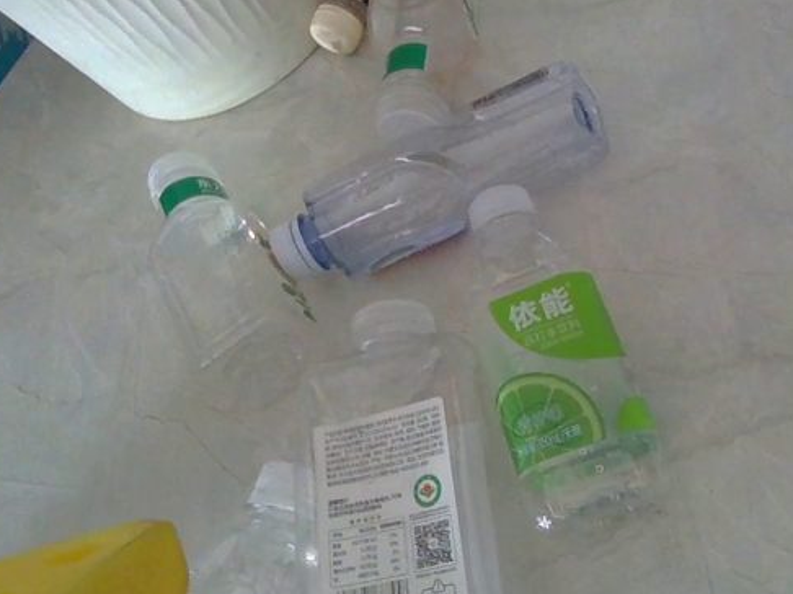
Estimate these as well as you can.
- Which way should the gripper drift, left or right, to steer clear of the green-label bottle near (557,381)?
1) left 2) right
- 1
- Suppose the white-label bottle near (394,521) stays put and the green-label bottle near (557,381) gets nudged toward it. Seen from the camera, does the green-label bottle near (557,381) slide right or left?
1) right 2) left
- 2
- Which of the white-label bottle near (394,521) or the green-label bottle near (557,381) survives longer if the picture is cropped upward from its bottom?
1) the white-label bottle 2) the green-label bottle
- 2
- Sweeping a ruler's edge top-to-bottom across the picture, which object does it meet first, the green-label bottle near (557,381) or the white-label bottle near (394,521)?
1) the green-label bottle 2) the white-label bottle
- 1
